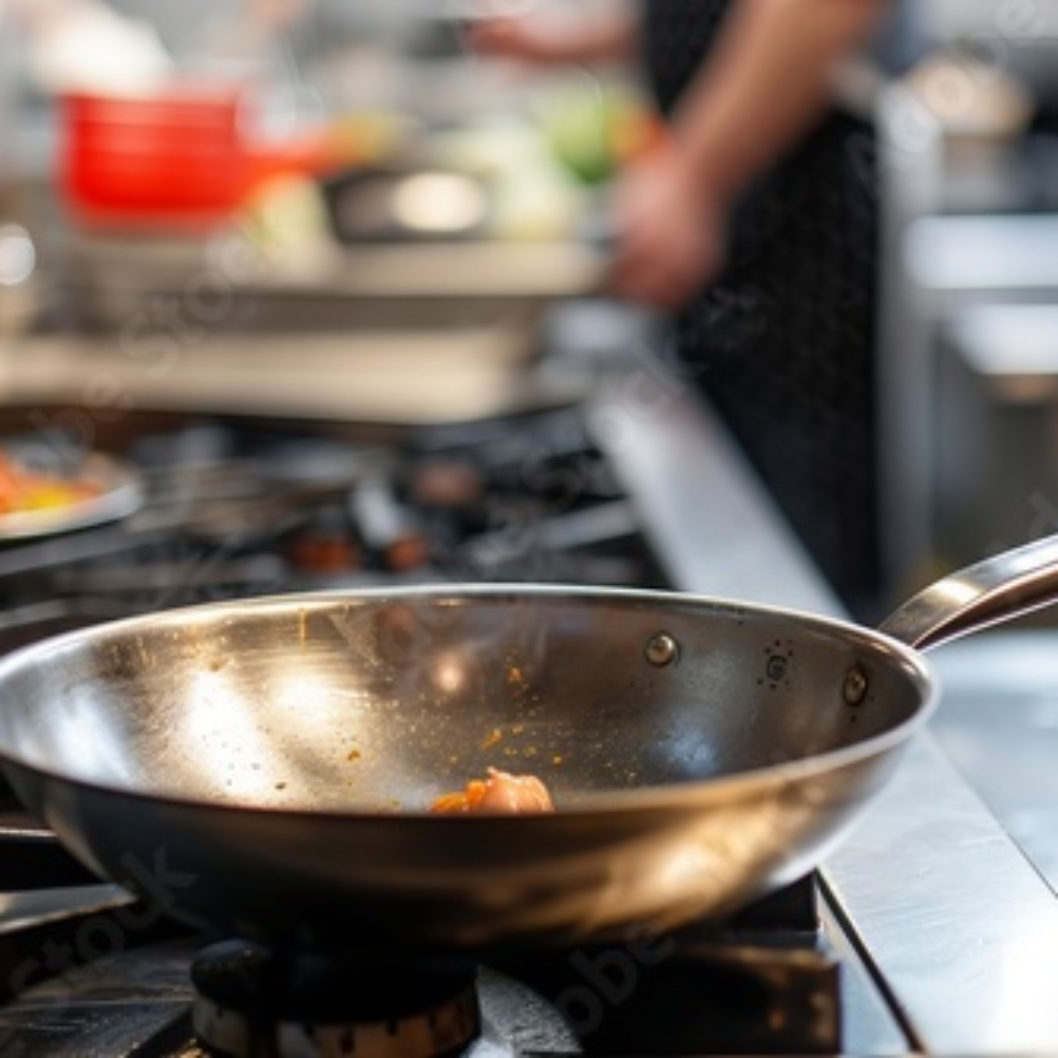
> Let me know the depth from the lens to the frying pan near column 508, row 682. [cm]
118.1 centimetres
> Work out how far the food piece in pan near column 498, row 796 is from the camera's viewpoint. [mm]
1074 millimetres
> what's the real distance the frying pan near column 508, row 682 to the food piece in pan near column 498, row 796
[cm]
11.1 centimetres
